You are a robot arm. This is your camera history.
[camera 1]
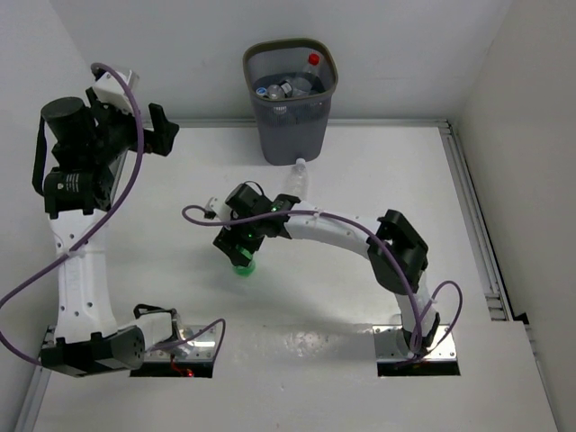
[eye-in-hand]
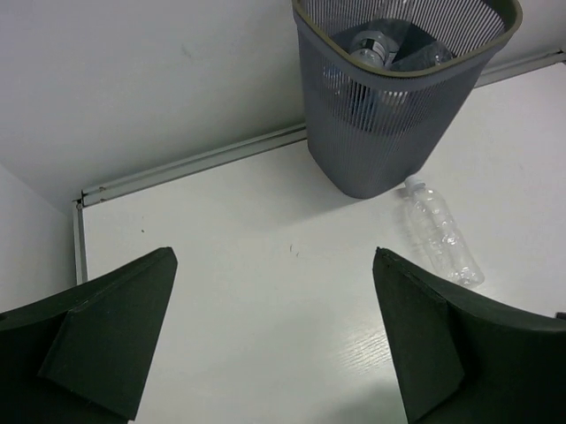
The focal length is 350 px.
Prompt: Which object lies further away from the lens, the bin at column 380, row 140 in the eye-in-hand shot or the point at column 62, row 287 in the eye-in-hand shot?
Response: the point at column 62, row 287 in the eye-in-hand shot

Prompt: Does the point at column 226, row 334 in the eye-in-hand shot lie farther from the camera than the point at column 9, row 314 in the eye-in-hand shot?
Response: yes

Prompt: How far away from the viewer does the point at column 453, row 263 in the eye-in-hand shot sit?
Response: 57.6 cm

